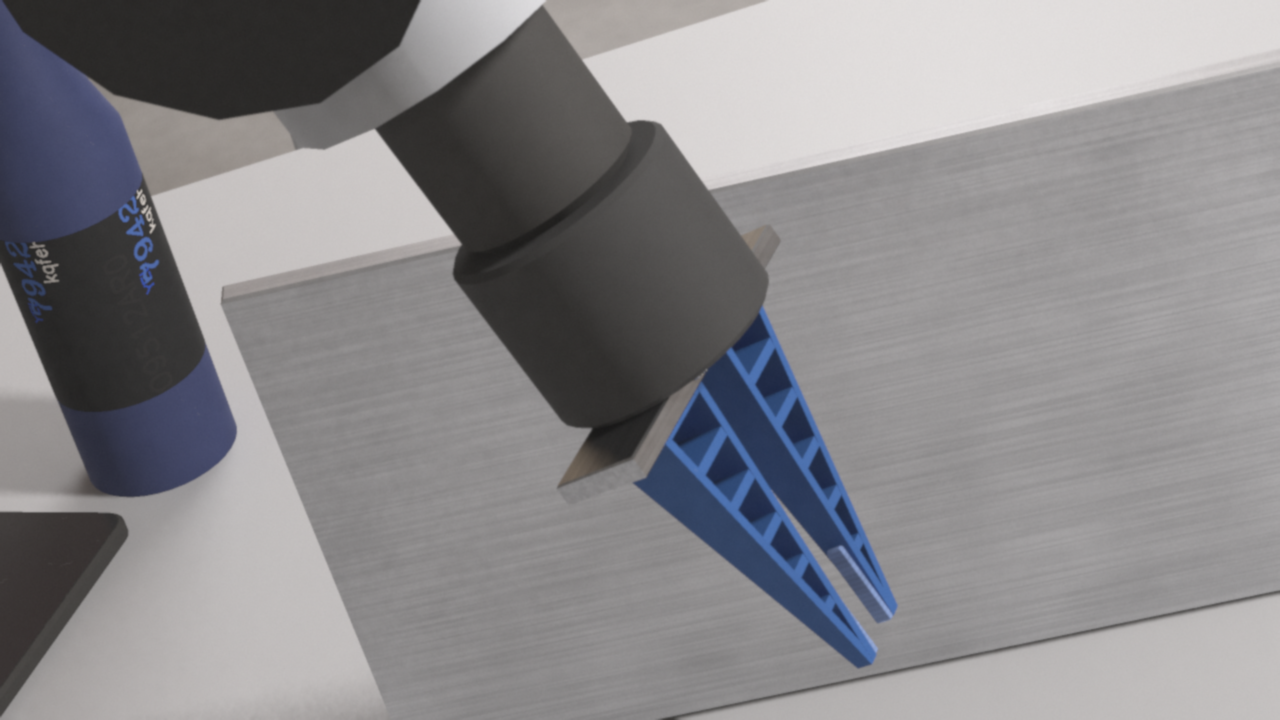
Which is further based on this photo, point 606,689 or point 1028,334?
point 606,689

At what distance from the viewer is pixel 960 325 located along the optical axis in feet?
2.70

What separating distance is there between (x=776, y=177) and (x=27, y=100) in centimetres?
34.6

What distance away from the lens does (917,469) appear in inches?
33.67

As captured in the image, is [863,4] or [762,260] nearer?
[762,260]

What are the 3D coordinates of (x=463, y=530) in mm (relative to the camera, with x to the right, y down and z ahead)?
(-52, 51, 859)

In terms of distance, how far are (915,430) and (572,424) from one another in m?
0.19

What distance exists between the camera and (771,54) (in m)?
1.28

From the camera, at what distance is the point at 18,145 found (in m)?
1.02

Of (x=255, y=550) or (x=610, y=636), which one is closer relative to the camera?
(x=610, y=636)

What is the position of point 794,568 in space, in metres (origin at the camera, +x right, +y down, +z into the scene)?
(0.037, 0.050, 0.697)

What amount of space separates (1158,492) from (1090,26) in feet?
1.35

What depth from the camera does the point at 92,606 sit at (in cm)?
104.5

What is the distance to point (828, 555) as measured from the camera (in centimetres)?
72.0

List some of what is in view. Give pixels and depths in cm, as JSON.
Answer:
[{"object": "laptop", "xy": [939, 363], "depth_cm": 83.0}]

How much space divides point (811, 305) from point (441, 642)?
0.544 ft

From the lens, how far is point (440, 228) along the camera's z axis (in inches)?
48.03

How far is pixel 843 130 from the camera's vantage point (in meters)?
1.21
